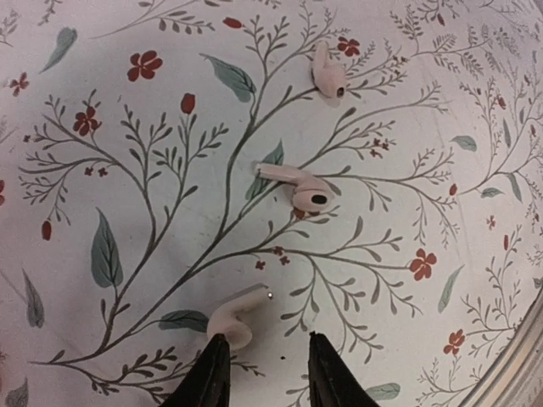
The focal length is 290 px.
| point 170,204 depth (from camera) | 4 in |
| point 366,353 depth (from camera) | 5 in |
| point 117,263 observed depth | 4 in |
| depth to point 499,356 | 6 in |
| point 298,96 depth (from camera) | 5 in |
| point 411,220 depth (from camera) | 5 in |
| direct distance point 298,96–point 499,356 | 9 in |
